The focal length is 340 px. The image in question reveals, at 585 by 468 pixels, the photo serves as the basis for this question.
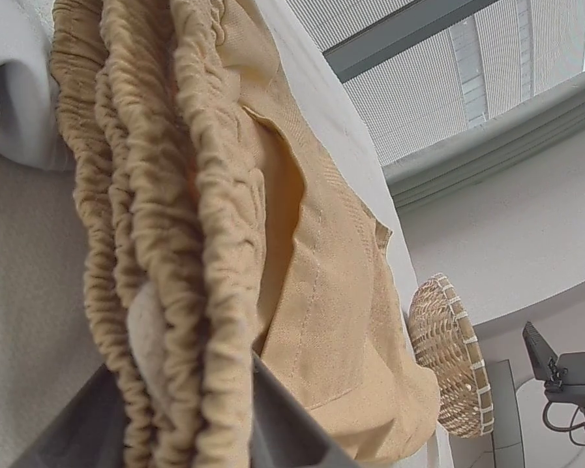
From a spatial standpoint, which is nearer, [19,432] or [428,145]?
[19,432]

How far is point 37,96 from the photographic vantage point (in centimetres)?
5.6

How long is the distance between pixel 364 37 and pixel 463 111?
2.680 feet

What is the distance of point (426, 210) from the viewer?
2.10 meters

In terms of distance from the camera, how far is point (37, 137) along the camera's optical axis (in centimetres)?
6.4

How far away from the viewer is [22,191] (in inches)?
2.63

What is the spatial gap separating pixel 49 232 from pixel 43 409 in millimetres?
46

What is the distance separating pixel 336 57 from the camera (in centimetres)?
134.1

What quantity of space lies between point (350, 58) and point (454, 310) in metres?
1.15

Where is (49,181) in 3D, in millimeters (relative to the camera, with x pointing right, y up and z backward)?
(-66, 13, -76)

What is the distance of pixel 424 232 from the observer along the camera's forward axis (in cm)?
208.3

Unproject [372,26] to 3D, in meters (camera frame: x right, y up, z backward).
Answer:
(0.383, 0.824, -1.279)

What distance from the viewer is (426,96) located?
1.67m

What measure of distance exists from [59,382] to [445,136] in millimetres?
2161

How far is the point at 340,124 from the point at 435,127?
59.27 inches

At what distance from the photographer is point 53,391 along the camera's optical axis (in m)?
0.07

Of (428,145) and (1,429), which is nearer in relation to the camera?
(1,429)

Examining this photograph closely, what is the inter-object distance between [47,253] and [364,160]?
816mm

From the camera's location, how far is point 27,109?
0.06 meters

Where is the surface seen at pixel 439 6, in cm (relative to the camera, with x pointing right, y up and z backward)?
(65.0, 84.7, -118.1)
